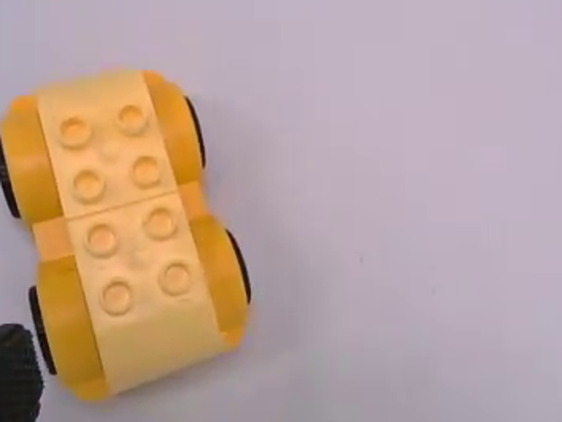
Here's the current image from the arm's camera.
Tell me if the yellow car is further right than the fingers. Yes or no?
No.
how far do I still have to push forward to be even with the yellow car
The yellow car is 2.8 inches ahead.
